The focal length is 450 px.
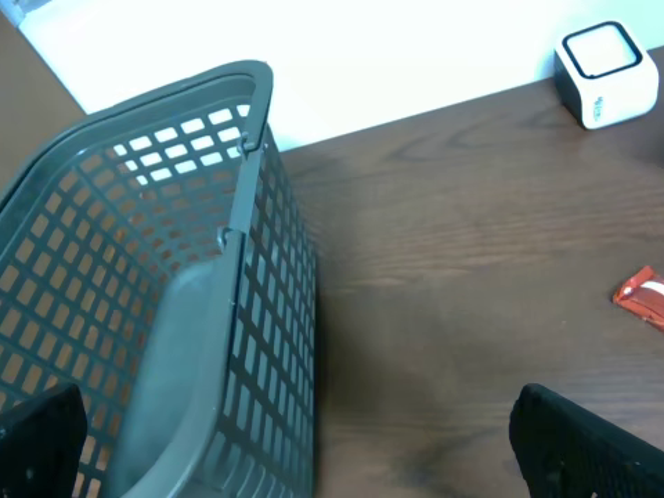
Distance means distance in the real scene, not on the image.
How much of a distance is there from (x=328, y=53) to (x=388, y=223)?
0.29 m

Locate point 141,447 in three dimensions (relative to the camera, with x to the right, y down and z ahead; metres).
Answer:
(-0.217, 0.226, 0.493)

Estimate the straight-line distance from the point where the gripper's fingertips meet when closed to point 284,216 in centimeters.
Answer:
34.8

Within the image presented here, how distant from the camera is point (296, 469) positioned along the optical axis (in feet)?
1.16

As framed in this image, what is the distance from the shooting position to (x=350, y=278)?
23.02 inches

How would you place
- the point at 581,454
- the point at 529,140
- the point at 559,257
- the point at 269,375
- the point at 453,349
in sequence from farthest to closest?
the point at 529,140 > the point at 559,257 > the point at 453,349 > the point at 269,375 > the point at 581,454

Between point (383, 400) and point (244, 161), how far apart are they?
0.28 meters

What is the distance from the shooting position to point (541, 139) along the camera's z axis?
0.64 metres

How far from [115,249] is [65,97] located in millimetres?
354

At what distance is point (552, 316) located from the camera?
18.58 inches

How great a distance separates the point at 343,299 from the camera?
566 millimetres

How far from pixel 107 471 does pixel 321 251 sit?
1.218ft

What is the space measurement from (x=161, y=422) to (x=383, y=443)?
26.2 cm

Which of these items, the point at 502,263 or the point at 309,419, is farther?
the point at 502,263

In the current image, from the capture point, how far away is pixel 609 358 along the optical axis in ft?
1.41

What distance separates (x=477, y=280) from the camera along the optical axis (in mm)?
526

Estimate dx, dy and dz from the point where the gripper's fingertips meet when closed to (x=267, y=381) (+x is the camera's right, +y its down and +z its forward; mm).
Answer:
(-37, 59, 219)

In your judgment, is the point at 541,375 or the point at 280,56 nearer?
the point at 541,375

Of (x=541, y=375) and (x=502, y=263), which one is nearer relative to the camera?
(x=541, y=375)

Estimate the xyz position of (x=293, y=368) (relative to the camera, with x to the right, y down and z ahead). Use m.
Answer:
(-0.034, 0.104, 0.391)

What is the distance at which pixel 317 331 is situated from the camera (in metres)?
0.55

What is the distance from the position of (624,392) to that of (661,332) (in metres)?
0.07

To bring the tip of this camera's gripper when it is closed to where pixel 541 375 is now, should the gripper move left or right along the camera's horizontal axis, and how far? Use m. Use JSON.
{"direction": "right", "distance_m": 0.205}

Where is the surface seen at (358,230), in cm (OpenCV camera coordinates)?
(3.6, -2.6, 63.7)

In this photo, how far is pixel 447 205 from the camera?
0.62 metres

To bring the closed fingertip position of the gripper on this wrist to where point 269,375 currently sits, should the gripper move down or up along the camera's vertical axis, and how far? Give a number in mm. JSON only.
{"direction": "down", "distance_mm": 57}

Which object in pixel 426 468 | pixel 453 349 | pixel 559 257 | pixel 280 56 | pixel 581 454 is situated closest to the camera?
pixel 581 454
